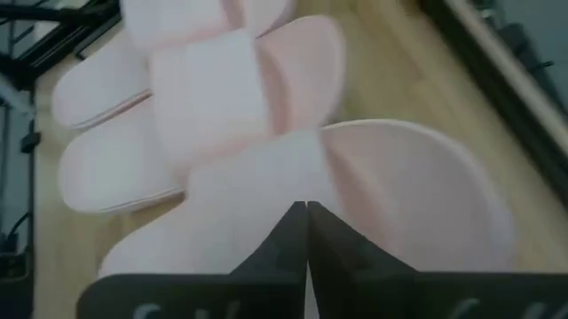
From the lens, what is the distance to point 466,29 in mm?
321

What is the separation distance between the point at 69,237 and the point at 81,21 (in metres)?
0.435

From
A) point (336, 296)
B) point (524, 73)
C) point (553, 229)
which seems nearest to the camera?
point (336, 296)

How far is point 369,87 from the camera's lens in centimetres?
35.2

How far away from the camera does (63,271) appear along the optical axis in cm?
47.1

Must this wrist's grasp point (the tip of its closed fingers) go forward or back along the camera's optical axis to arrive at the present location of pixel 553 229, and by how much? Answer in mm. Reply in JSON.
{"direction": "forward", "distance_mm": 143}

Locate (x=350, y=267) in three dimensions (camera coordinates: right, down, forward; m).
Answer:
(0.014, 0.023, 0.062)

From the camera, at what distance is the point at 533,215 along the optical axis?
259 mm

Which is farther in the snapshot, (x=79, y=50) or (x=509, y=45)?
(x=79, y=50)

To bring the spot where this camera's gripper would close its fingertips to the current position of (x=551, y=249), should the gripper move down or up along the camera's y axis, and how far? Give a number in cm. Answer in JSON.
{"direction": "down", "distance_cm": 5.8}

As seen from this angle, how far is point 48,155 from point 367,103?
0.615m

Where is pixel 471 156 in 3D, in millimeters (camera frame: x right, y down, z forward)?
(189, -4, 291)

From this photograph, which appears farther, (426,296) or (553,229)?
(553,229)

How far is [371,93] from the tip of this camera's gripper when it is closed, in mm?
276

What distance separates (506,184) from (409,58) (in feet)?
0.561

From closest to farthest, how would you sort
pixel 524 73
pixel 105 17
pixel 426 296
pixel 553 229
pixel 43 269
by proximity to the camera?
1. pixel 426 296
2. pixel 553 229
3. pixel 524 73
4. pixel 43 269
5. pixel 105 17

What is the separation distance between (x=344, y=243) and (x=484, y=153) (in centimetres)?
28.4

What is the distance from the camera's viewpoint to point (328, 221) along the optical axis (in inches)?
3.38

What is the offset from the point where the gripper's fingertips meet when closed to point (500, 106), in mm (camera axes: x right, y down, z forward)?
(208, -73, 181)

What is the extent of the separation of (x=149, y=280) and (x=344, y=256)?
0.144 feet

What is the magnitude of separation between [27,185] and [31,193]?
2.4 centimetres

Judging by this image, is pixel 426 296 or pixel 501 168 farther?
pixel 501 168

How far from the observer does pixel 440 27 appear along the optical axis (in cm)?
33.7

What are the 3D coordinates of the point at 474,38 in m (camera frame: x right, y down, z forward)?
(0.209, -0.134, 0.315)

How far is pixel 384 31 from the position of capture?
0.364 m

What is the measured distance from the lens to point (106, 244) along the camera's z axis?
1.471 feet

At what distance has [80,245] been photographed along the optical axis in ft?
1.549
